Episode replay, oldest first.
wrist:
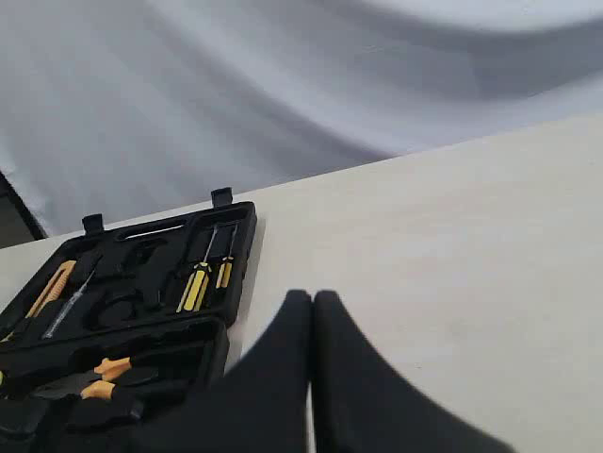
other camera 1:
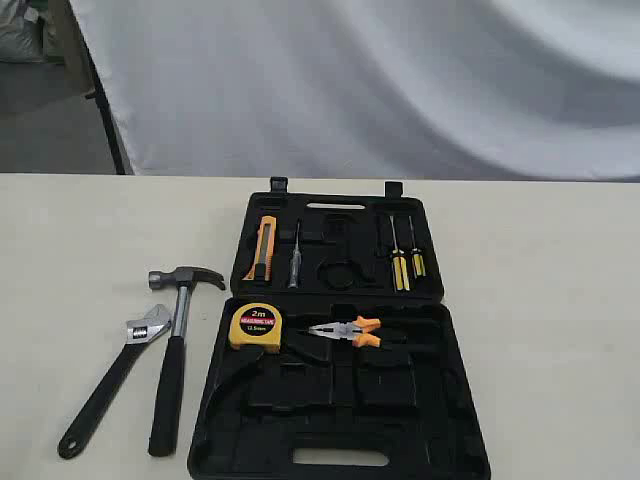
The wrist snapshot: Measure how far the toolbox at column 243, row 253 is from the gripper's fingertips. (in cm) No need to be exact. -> 40
